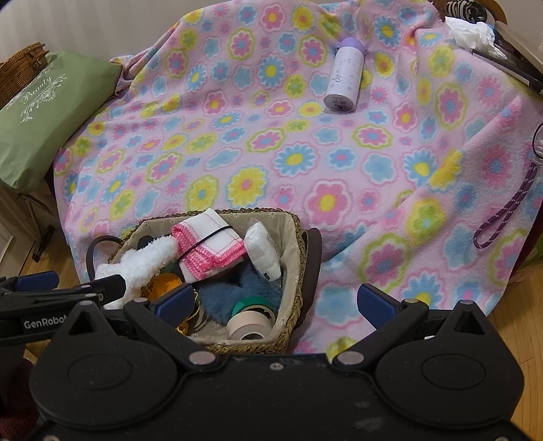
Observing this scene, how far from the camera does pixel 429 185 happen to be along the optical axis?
25.1 cm

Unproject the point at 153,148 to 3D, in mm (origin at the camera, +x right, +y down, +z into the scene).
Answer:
(-261, -161, 471)

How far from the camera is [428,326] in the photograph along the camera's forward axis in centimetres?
7.7

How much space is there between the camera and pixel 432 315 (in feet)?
0.260

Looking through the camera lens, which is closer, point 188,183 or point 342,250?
point 342,250

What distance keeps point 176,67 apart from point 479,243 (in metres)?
0.710

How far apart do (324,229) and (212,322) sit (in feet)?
0.585

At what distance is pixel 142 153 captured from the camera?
454 millimetres

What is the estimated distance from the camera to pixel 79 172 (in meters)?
0.453

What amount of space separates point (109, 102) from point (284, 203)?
0.640m

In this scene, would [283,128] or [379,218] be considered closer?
[379,218]

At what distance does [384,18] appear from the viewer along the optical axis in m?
0.361

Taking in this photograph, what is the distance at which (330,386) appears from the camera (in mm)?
47

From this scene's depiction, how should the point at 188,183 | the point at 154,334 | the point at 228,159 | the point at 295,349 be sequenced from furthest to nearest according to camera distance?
the point at 228,159 > the point at 188,183 > the point at 295,349 > the point at 154,334

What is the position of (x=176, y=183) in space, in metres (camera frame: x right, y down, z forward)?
(-0.155, -0.064, 0.365)

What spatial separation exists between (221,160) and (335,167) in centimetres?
18.1

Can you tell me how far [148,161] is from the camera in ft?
1.412
